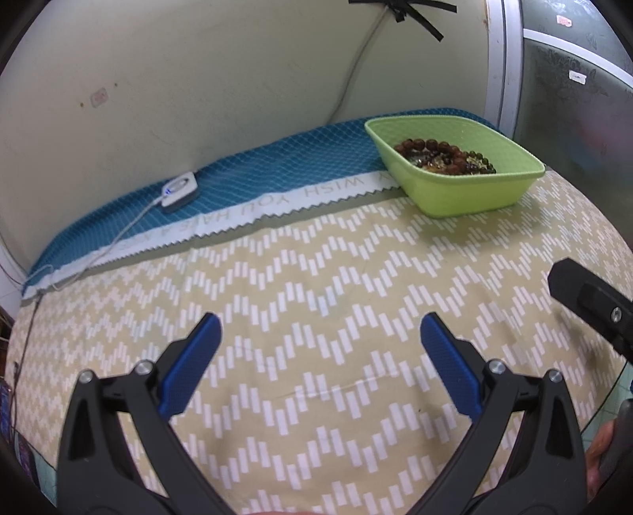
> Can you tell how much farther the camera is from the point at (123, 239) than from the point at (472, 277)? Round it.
11 cm.
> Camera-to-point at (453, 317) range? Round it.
14 cm.
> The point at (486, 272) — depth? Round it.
15 cm.
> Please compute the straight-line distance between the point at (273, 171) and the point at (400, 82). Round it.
28 cm.
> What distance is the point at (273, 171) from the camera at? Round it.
30 cm.
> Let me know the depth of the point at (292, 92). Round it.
31 cm.
